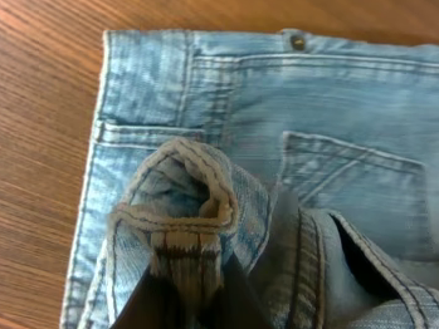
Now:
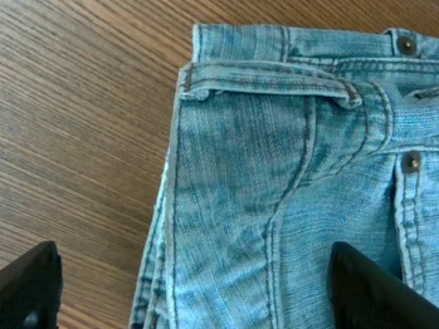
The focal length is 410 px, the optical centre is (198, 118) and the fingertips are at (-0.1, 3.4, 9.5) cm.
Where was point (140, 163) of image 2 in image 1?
[62, 166]
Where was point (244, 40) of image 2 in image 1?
[151, 43]
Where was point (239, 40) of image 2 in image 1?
[146, 43]
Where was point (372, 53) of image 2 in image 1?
[268, 50]
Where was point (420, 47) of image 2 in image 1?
[310, 43]
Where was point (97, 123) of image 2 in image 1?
[17, 130]
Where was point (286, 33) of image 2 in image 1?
[189, 35]
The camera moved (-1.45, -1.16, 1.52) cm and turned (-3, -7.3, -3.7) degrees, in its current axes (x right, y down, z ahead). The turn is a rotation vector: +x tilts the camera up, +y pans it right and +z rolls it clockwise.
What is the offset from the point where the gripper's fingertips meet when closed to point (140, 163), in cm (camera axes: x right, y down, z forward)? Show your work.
In image 1: (62, 166)
Lens distortion: small
Without the rotation = (62, 166) rotated by (3, 7.3, 3.7) degrees = (116, 136)
Shift in y = 136 - 163 = -27 px
Pixels from centre = 136 - 118 = 18 px
Depth = (focal length × move down - pixels from centre × move ahead) / shift = (410 × (-1.16) - 18 × 1.52) / (-27) = (-475.6 - 27.36) / (-27) = -502.96 / (-27) = 18.6 cm
Right of the camera = (x - centre x) × depth / focal length = (140 - 198) × 18.6 / 410 = -2.6 cm
Down from the camera = (y - centre y) × depth / focal length = (163 - 118) × 18.6 / 410 = 2.0 cm
From the fingertips = (right, down, depth) - fingertips = (-2.6, 2.0, 18.6) - (-0.1, 3.4, 9.5) = (-2.5, -1.4, 9.1) cm
If I closed now, would that point be between the fingertips? no
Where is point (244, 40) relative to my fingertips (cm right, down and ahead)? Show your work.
In image 1: (151, 43)
Lens distortion: small
Without the rotation = (151, 43) rotated by (3, 7.3, 3.7) degrees = (209, 20)
Shift in x = 209 - 244 = -35 px
Pixels from centre = 209 - 198 = 11 px
Depth = (focal length × move right - pixels from centre × move ahead) / shift = (410 × (-1.45) - 11 × 1.52) / (-35) = (-594.5 - 16.72) / (-35) = -611.22 / (-35) = 17.5 cm
Right of the camera = (x - centre x) × depth / focal length = (244 - 198) × 17.5 / 410 = 2.0 cm
Down from the camera = (y - centre y) × depth / focal length = (40 - 118) × 17.5 / 410 = -3.3 cm
From the fingertips = (right, down, depth) - fingertips = (2.0, -3.3, 17.5) - (-0.1, 3.4, 9.5) = (2.1, -6.7, 8.0) cm
If I closed now, would that point be between the fingertips? no
